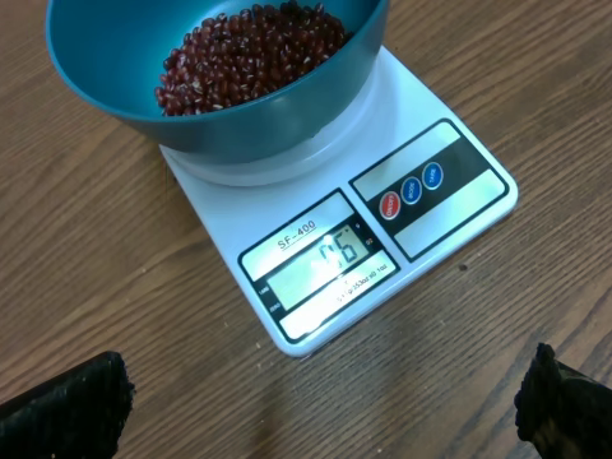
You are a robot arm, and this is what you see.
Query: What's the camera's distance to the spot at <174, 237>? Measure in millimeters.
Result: 263
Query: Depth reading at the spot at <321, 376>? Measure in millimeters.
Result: 213
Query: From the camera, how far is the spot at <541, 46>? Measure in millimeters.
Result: 261
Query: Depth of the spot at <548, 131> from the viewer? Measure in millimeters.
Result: 237
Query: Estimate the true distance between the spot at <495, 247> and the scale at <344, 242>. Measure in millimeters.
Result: 82
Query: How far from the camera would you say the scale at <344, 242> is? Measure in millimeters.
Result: 218
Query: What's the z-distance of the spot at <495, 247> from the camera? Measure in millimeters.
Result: 219
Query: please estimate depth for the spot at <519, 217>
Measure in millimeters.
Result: 222
